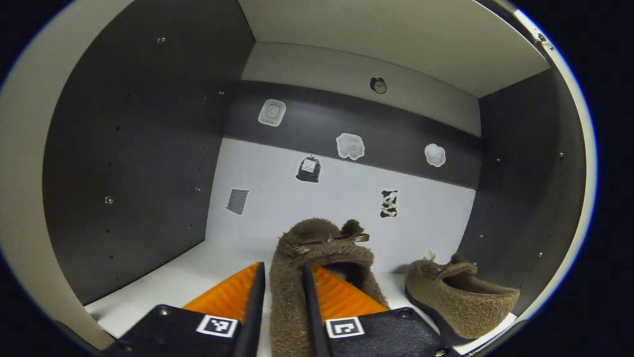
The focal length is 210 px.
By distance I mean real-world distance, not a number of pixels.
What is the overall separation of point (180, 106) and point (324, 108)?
212 millimetres

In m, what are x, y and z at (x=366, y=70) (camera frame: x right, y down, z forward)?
(0.091, -0.209, 0.306)

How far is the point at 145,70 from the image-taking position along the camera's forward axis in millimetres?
101

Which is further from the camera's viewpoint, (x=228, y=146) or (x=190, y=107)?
(x=228, y=146)

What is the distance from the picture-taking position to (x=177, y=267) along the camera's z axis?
0.20 m

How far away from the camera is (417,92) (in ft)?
1.02

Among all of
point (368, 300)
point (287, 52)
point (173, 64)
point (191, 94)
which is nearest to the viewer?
point (368, 300)

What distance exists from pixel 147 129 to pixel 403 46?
0.38 m

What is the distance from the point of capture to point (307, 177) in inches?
12.52

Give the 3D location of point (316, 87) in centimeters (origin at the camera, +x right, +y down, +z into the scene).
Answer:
(0.3, -16.8, 30.7)

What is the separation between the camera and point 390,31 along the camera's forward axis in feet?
0.74

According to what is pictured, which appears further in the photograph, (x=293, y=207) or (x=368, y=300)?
(x=293, y=207)

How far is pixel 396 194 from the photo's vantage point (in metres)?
0.32

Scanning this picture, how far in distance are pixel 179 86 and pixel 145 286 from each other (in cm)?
25.0

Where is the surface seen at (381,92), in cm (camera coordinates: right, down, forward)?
(11.3, -16.2, 30.9)

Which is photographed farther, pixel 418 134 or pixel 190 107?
pixel 418 134

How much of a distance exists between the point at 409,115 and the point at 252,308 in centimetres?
35.7

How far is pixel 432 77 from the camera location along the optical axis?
1.022 feet

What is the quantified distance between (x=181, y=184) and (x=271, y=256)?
0.671 feet

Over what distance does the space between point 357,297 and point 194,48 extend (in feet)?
0.92

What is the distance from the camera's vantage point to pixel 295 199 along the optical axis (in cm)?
32.1

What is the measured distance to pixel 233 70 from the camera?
0.859ft

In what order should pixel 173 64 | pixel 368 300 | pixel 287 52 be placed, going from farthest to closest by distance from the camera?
pixel 287 52, pixel 173 64, pixel 368 300
